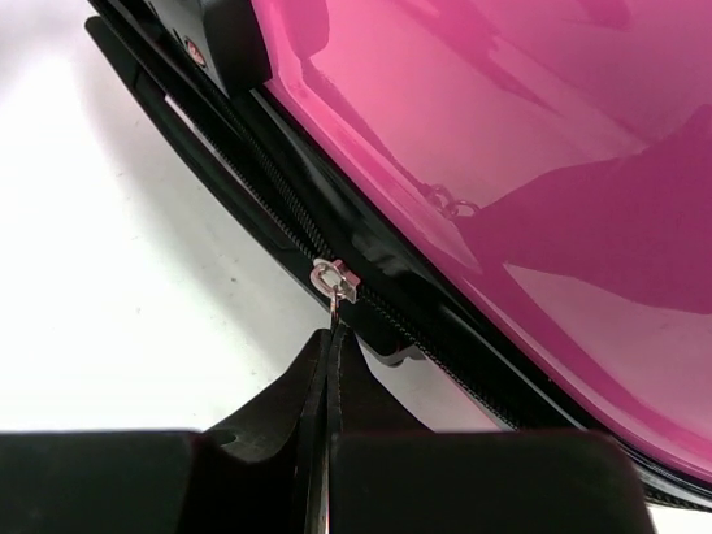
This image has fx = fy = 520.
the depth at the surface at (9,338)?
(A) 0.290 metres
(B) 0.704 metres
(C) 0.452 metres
(A)
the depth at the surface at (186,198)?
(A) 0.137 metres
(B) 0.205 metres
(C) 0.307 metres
(C)
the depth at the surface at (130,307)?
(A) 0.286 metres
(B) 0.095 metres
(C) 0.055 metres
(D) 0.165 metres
(A)
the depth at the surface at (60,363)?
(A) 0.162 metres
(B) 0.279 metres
(B)
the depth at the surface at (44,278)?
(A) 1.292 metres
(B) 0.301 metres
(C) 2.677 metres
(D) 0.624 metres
(B)
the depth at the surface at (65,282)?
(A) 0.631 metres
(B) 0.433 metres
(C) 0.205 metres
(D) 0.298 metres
(D)
